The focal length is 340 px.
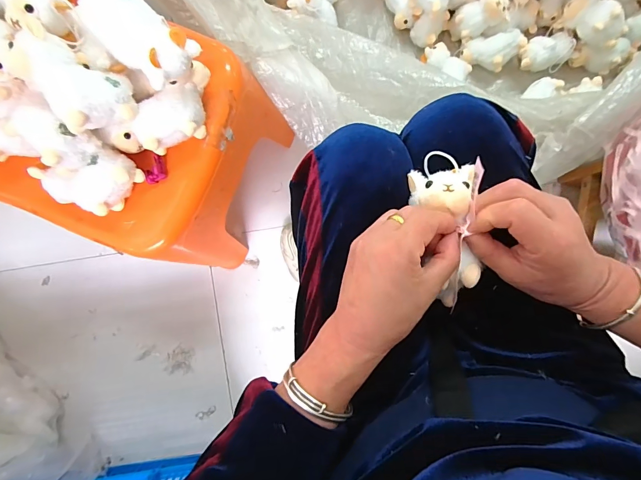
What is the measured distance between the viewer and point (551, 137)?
1.807 ft

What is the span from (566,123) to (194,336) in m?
0.856

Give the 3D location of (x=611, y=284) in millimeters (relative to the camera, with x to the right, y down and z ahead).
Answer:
(236, 36, 279)

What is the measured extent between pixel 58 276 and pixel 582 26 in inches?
48.85

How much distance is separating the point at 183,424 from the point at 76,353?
0.985 feet

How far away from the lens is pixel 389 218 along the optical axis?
289 millimetres

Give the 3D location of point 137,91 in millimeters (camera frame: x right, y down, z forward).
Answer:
(-226, -183, 424)

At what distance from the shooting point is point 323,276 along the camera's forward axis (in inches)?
13.26

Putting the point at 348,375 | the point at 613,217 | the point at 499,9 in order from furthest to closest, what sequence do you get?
the point at 499,9
the point at 613,217
the point at 348,375

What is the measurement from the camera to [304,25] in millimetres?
657

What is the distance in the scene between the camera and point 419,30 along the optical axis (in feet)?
2.415

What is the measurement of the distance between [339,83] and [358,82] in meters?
0.037

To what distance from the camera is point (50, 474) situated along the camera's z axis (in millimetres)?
700

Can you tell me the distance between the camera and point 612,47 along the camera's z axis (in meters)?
0.689

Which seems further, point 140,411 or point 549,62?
point 140,411

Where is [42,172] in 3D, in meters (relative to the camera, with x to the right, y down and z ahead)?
(-0.355, -0.086, 0.439)

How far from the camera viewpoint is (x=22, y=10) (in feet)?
1.199

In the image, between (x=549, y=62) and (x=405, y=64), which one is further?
(x=549, y=62)

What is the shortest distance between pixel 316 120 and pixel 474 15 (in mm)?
422

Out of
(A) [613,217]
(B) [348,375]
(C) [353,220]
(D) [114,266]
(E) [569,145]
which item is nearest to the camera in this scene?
(B) [348,375]

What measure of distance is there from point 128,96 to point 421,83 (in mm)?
471

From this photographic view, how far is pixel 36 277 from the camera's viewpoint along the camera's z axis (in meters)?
0.789

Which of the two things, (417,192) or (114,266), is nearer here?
(417,192)
